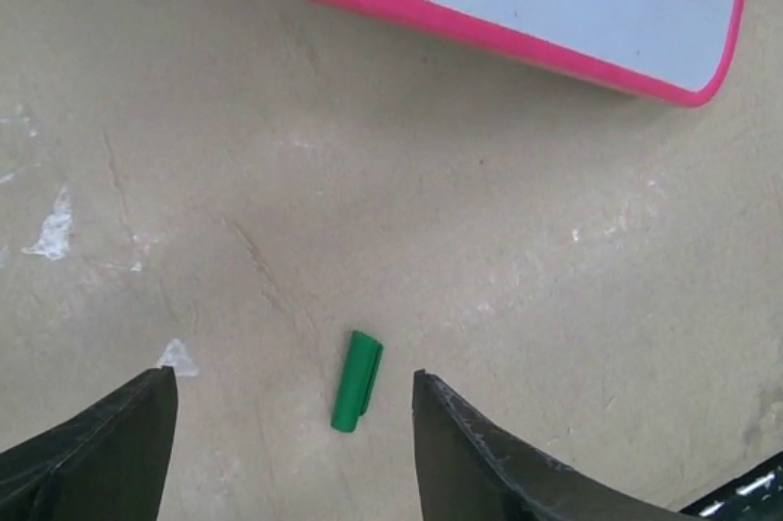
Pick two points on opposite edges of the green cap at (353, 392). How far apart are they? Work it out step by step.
True span ≈ 4.2 cm
Edge pixels: (343, 432), (368, 335)
Span in the image = √((368 − 343)² + (432 − 335)²) = 100 px
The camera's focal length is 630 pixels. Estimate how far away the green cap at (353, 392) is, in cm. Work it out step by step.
Distance = focal length × true span / span in the image = 630 × 4.2 / 100 = 26.5 cm
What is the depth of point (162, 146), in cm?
24.3
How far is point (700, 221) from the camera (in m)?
0.26
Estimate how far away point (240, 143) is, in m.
0.24
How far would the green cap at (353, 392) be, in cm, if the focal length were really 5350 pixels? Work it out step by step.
Distance = focal length × true span / span in the image = 5350 × 4.2 / 100 = 224.7 cm
